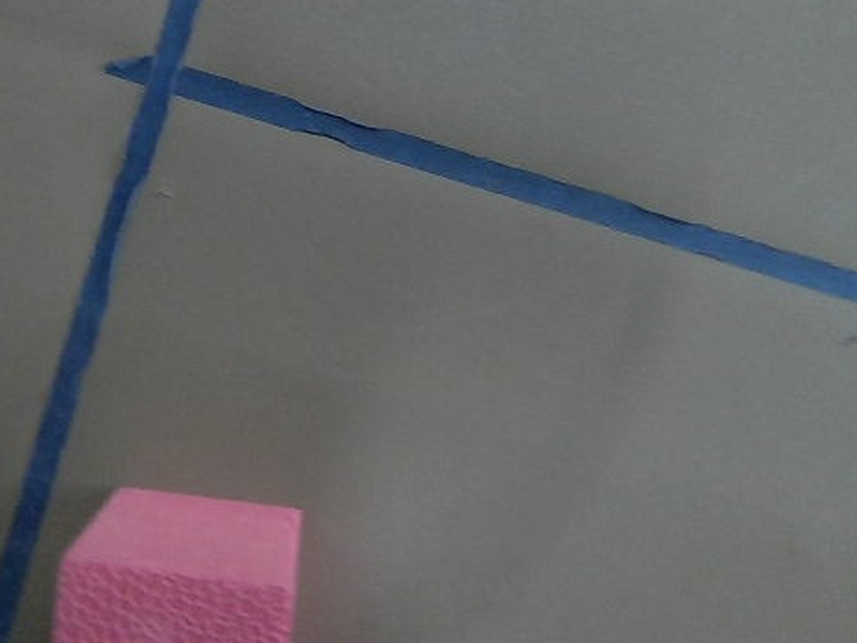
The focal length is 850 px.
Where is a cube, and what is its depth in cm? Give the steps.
Location: (174, 584)
Endpoints: (57, 584), (293, 606)
Size in pixels = sqrt((293 - 57)**2 + (606 - 584)**2) = 237 px
Physical size ~ 6.1 cm
Depth = focal length * physical size / size in pixels = 850 * 6.1 / 237 = 21.9 cm
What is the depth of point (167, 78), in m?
0.281
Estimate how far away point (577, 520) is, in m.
0.283
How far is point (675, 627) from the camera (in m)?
0.283
